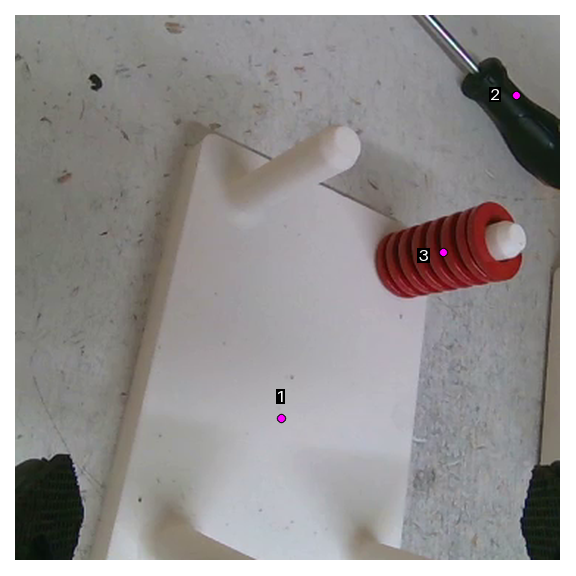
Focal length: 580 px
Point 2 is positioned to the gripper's right.
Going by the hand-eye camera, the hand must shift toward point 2 up.
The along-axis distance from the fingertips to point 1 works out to 95 millimetres.
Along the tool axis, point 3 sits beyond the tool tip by 129 millimetres.
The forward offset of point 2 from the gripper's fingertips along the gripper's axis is 261 millimetres.
